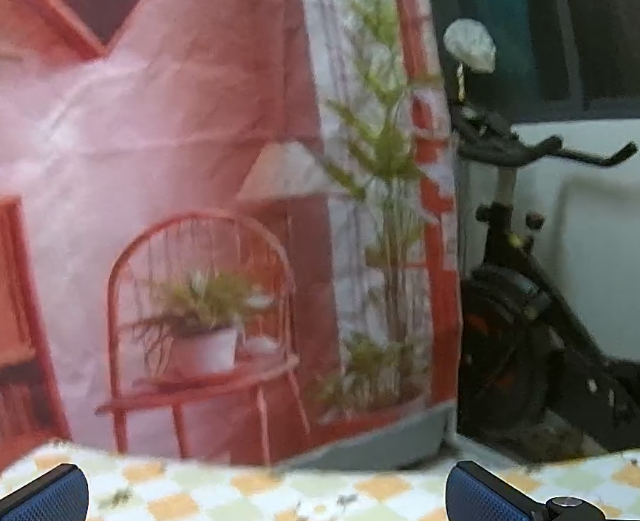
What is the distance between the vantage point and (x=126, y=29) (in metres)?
1.021

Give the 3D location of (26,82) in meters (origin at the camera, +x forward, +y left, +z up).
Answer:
(0.926, 0.554, 0.365)

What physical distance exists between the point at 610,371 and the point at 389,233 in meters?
0.661

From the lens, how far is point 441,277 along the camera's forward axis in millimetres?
1537

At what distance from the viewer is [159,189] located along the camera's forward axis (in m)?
1.097

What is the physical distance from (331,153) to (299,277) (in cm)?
30.6

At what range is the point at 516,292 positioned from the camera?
4.897 feet

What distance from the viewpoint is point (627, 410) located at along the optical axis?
3.970 ft

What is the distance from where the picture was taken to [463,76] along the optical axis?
190.6 cm

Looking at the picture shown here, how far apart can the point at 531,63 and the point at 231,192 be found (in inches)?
51.92

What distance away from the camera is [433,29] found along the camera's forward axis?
1448 millimetres

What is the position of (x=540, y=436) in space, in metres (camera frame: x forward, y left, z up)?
(1.612, -0.721, -0.538)

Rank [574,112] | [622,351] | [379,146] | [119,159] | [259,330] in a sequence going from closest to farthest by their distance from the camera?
[119,159]
[259,330]
[379,146]
[622,351]
[574,112]

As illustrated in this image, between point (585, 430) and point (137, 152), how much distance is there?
1.332 metres

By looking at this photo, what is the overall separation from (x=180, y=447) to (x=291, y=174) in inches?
26.45

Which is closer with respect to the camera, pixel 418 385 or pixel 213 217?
pixel 213 217

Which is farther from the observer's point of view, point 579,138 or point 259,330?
point 579,138

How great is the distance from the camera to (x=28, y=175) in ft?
3.113

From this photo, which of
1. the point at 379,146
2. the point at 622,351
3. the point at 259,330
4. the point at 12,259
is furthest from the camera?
the point at 622,351

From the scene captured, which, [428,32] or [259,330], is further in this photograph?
[428,32]

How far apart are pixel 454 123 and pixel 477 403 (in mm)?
852

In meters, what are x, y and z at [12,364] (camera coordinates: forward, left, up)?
(0.952, 0.602, -0.191)

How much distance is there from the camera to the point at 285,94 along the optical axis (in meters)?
1.230
